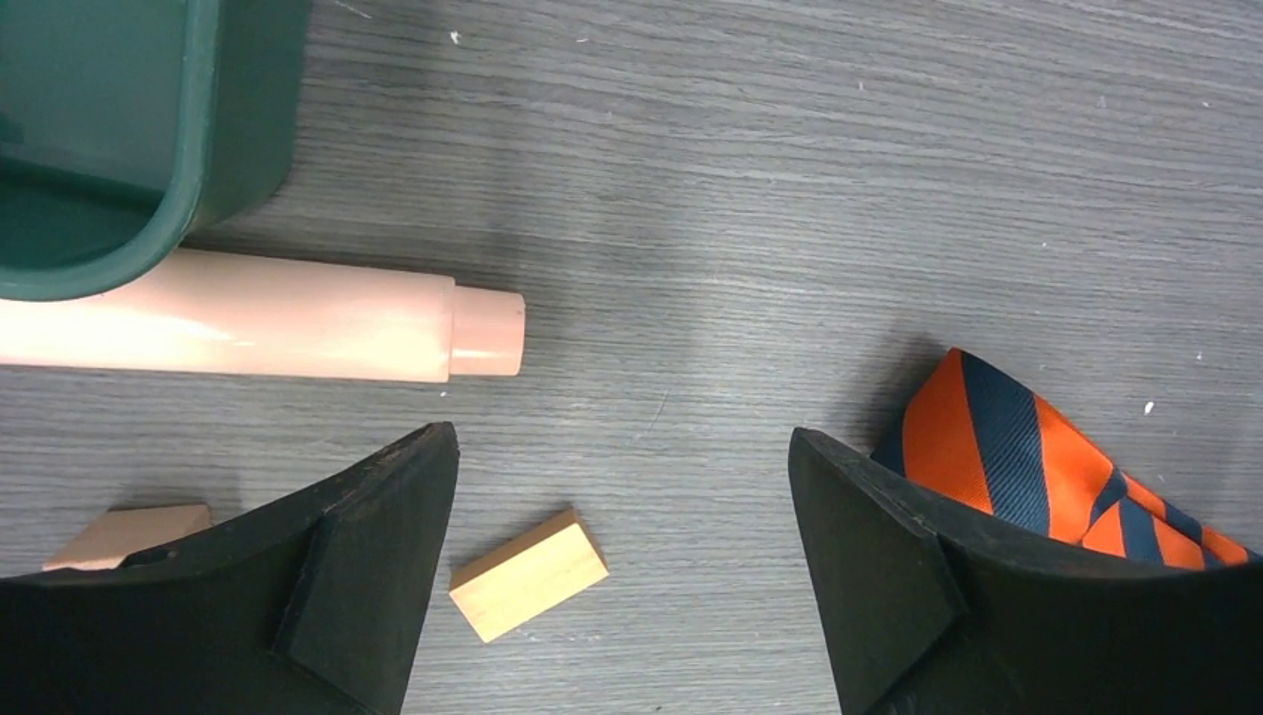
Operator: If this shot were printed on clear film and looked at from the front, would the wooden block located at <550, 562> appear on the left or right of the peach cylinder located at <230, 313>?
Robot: right
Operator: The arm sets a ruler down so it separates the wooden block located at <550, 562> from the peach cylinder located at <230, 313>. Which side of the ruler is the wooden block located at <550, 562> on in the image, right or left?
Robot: right
